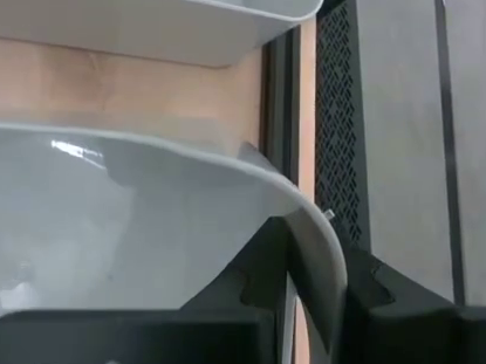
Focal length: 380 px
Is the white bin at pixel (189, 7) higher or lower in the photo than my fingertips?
Higher.
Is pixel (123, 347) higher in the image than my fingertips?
No.
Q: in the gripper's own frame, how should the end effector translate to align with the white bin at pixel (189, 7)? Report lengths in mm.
Left by 41 mm, then up by 61 mm.
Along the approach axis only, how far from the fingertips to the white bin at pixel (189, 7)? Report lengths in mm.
Approx. 84 mm.
